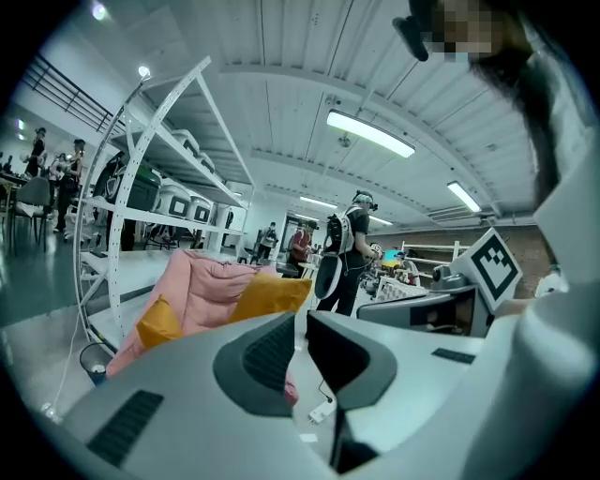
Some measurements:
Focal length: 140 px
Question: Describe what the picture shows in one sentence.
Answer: A fisheye view past a grey gripper shows a large workshop-like room with a pink padded seat and yellow cushions, white shelves holding bins, and several people, one wearing a backpack and headgear.

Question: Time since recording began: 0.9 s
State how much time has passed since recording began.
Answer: 0.9 seconds

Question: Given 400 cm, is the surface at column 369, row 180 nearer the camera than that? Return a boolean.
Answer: True

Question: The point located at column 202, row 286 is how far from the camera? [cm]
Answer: Somewhere near 64.6 cm.

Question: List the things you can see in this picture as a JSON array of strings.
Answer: ["gripper jaws", "pink padded seat", "yellow cushions", "white metal shelves", "storage bins", "people", "backpack", "black and white square marker", "ceiling lights", "chair", "waste bin", "cable"]

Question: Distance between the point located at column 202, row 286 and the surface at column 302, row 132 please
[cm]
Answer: 249.9 cm or so.

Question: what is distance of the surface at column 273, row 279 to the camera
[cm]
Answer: Estimated at 54.8 cm.

